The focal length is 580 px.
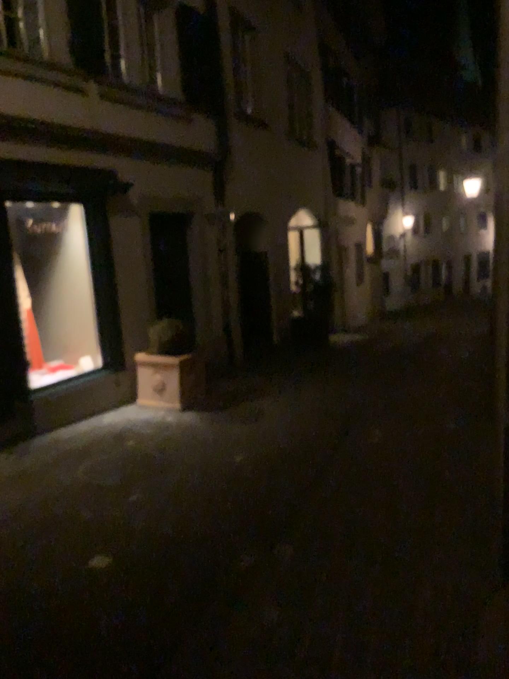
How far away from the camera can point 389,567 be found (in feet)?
8.75

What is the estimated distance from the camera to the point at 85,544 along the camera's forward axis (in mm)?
3059

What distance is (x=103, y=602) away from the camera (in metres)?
2.55

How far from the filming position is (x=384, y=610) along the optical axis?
93.0 inches

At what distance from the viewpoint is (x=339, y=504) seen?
342cm

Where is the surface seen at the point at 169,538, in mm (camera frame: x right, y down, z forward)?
(-447, 1102, 3084)

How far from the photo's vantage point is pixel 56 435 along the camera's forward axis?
196 inches

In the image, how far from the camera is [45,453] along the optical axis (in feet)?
14.8

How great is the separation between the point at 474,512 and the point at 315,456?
1344 mm

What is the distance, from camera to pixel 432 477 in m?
3.70

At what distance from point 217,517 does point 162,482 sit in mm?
673

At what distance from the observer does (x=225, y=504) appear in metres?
3.49

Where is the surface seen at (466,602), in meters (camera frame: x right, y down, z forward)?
(0.88, 1.11, 2.37)

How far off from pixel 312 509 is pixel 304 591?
842 mm

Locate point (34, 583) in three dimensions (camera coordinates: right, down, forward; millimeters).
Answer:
(-1023, 1174, 2697)
